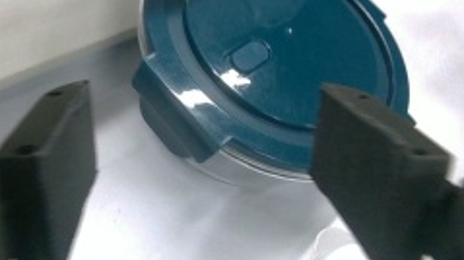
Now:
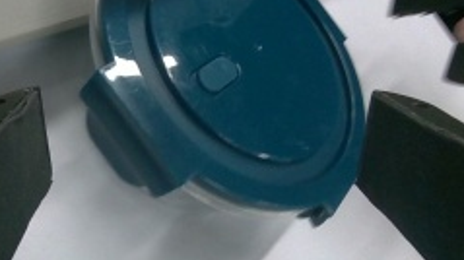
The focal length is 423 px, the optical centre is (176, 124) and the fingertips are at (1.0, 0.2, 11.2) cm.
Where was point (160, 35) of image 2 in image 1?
[195, 29]
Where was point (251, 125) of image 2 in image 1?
[283, 96]
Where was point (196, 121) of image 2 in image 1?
[230, 96]
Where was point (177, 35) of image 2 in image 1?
[211, 27]
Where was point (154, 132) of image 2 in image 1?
[192, 106]
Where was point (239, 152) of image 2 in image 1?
[273, 120]
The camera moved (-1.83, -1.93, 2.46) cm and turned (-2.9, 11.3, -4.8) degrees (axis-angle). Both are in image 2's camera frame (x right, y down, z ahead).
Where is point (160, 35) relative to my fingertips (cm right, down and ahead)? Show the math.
In image 1: (195, 29)
Lens distortion: small
Without the rotation = (195, 29) rotated by (2.9, -11.3, 4.8) degrees = (120, 4)
Parallax in x = 120 - 160 = -40 px
Pixels from centre = 120 - 176 = -56 px
Depth = (focal length * move right - pixels from centre * move ahead) / parallax = (423 * (-1.83) - (-56) * 2.46) / (-40) = (-774.09 - (-137.76)) / (-40) = -636.33 / (-40) = 15.9 cm
Right of the camera = (x - centre x) * depth / focal length = (160 - 176) * 15.9 / 423 = -0.6 cm
Down from the camera = (y - centre y) * depth / focal length = (35 - 124) * 15.9 / 423 = -3.3 cm
From the fingertips = (right, down, depth) - fingertips = (-0.6, -3.3, 15.9) - (1.0, 0.2, 11.2) = (-1.6, -3.5, 4.7) cm
Would the fingertips close on that exact spot? no
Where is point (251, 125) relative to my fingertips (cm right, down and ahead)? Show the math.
In image 1: (283, 96)
Lens distortion: small
Without the rotation = (283, 96) rotated by (2.9, -11.3, 4.8) degrees = (201, 81)
Parallax in x = 201 - 251 = -50 px
Pixels from centre = 201 - 176 = 25 px
Depth = (focal length * move right - pixels from centre * move ahead) / parallax = (423 * (-1.83) - 25 * 2.46) / (-50) = (-774.09 - 61.5) / (-50) = -835.59 / (-50) = 16.7 cm
Right of the camera = (x - centre x) * depth / focal length = (251 - 176) * 16.7 / 423 = 3.0 cm
Down from the camera = (y - centre y) * depth / focal length = (125 - 124) * 16.7 / 423 = 0.0 cm
From the fingertips = (right, down, depth) - fingertips = (3.0, 0.0, 16.7) - (1.0, 0.2, 11.2) = (2.0, -0.2, 5.5) cm
Would the fingertips close on that exact spot? no
